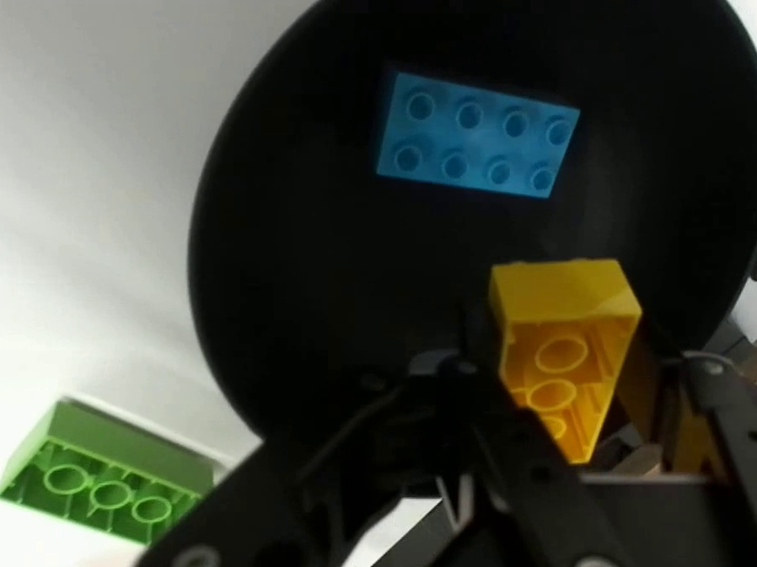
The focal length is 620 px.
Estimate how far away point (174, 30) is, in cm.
17.6
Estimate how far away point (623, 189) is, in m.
0.221
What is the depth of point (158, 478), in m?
0.224
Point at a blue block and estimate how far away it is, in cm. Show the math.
Position in the image: (475, 137)
Edges: (466, 187), (486, 89)
Size in pixels = √((486 − 466)² + (187 − 89)²) = 100 px
Real size ≈ 3.2 cm
Distance from the camera = focal length × real size / size in pixels = 620 × 3.2 / 100 = 19.8 cm
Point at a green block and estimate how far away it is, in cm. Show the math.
Position in the image: (100, 474)
Edges: (91, 526), (127, 424)
Size in pixels = √((127 − 91)² + (526 − 424)²) = 108 px
Real size ≈ 4.0 cm
Distance from the camera = focal length × real size / size in pixels = 620 × 4.0 / 108 = 23.0 cm
